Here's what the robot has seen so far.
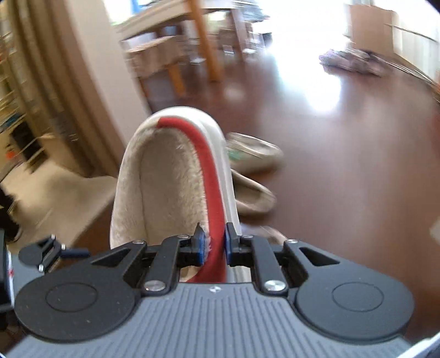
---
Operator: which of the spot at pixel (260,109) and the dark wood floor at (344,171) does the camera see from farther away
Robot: the spot at pixel (260,109)
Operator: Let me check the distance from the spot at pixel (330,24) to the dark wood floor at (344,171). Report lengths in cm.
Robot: 343.0 cm
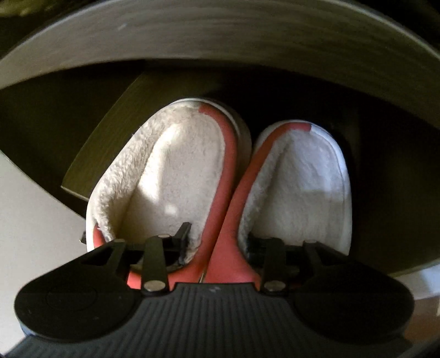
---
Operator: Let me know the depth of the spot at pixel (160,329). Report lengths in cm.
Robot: 4.0 cm
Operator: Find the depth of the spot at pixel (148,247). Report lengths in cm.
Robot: 8.5 cm
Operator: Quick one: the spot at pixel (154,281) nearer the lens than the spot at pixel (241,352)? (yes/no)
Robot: no
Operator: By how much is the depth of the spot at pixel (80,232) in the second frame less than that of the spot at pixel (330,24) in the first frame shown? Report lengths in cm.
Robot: 176.4 cm
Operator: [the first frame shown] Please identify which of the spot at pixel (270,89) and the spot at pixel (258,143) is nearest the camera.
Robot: the spot at pixel (258,143)
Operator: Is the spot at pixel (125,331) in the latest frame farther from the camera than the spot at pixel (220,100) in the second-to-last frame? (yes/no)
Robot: no
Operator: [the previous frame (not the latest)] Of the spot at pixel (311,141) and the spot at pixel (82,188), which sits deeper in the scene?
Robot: the spot at pixel (82,188)
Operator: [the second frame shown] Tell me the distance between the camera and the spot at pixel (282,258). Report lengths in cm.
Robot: 7.3 cm
